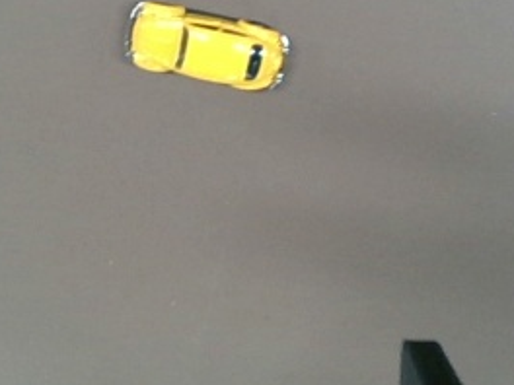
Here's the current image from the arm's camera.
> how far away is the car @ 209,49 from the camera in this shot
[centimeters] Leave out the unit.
50.7
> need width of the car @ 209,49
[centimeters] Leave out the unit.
4.4
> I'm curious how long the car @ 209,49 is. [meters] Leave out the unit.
0.110
